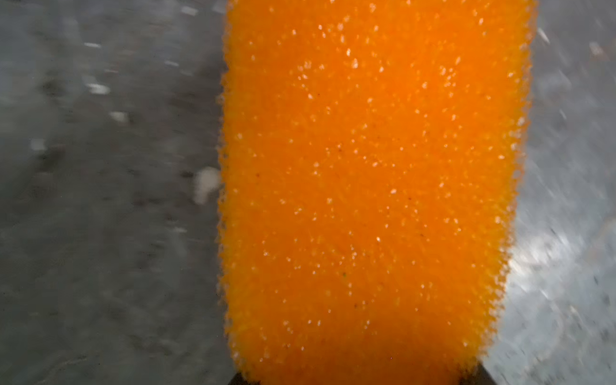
**If I drew a straight line from the floor located at column 53, row 205 to point column 183, row 222, how long would it be? Answer in inches. Roughly is fine.**
2 in

**Determine the distance from point column 565, row 287 to point column 56, row 52. Answer in inches. Roughly is fine.**
8 in

**What depth does the camera see the floor located at column 53, row 205 at? Answer in inches. Roughly is fine.**
5 in

**How long would a straight line from point column 563, row 71 to point column 107, row 285 be? Answer in inches. Roughly is fine.**
7 in

**How far back from the lens is point column 107, row 285? Answer in inches. Roughly is fine.**
5 in

**Depth estimate for point column 143, row 336, please. Answer in inches. Roughly is fine.**
5 in

**Between point column 56, row 52 and point column 565, row 287, which is at greater depth?**
Point column 56, row 52

**Quick one: depth of point column 563, row 71? Answer in inches. Roughly is fine.**
4 in

